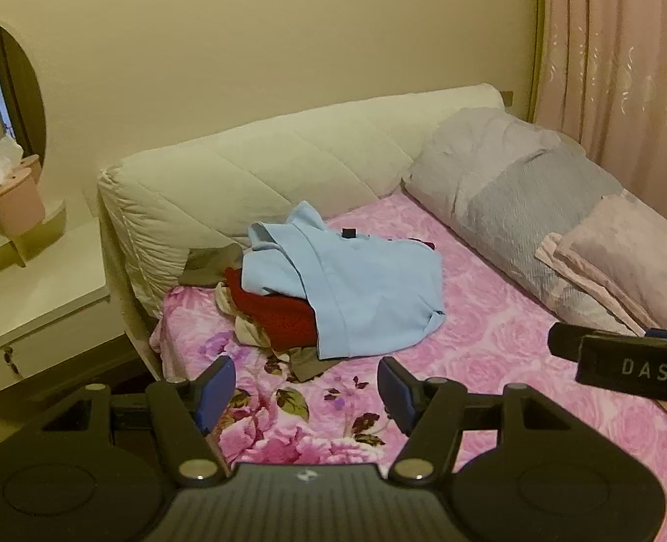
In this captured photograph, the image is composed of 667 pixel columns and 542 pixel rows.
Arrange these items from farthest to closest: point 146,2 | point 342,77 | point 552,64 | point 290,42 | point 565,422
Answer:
point 552,64
point 342,77
point 290,42
point 146,2
point 565,422

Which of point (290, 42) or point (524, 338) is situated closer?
point (524, 338)

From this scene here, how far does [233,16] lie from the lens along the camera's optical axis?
2.487 feet

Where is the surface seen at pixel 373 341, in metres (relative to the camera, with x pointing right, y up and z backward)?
(0.077, -0.134, -0.689)

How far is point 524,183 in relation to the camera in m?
0.88

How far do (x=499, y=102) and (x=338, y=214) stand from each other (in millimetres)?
904

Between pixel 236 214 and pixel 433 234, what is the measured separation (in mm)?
518

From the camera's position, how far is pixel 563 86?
1391mm

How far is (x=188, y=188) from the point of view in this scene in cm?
80.5

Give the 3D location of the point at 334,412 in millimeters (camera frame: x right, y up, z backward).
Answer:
(5, -239, -593)

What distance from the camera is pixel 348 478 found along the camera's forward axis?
5.8cm

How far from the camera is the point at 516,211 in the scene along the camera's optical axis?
828 millimetres

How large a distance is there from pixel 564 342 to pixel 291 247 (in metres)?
0.61

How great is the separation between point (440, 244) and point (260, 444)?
2.182ft

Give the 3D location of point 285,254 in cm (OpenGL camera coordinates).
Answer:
(-9.5, 3.4, -72.7)

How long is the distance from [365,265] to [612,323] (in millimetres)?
581

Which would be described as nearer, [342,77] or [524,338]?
[524,338]

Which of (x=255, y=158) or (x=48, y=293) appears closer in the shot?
(x=48, y=293)

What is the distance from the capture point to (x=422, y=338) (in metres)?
0.71

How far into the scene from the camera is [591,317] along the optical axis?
66.4 cm

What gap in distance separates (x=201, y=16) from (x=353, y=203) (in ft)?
2.21

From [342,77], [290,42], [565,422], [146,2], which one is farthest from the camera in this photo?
[342,77]

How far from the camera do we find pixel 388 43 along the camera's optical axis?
1.05m
